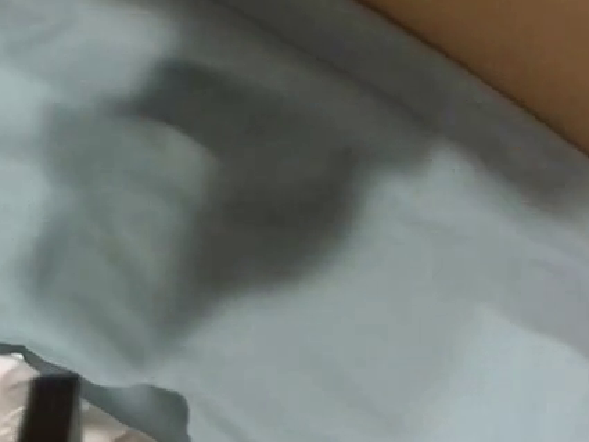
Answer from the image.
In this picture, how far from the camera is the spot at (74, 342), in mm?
I'd say 481 millimeters.

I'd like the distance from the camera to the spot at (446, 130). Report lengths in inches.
I'd say 21.2 inches.

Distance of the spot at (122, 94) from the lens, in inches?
19.5 inches or so.

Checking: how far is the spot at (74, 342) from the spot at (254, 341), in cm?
The distance is about 9.0 centimeters.

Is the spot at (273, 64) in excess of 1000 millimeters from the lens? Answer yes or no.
No.

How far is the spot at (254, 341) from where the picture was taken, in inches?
Roughly 19.9 inches.

